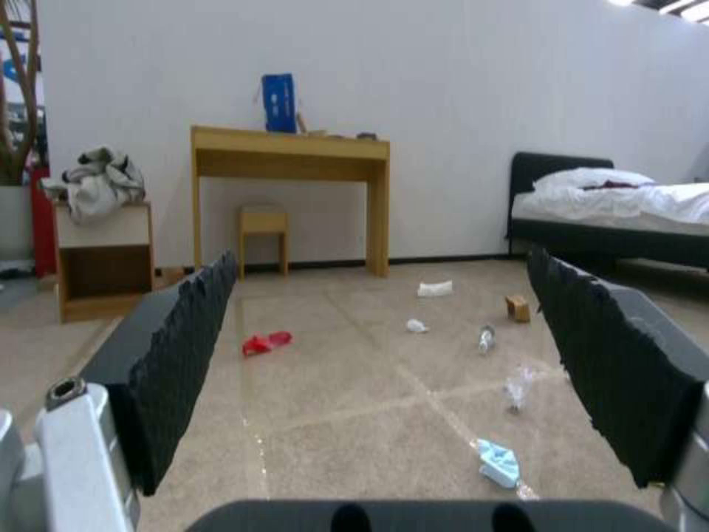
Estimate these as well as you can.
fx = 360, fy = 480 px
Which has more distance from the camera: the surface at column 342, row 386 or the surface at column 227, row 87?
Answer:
surface at column 227, row 87
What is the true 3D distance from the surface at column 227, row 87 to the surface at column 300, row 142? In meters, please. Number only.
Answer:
0.73
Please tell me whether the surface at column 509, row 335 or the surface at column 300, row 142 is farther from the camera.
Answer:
surface at column 300, row 142
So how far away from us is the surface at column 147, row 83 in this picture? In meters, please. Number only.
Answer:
2.52
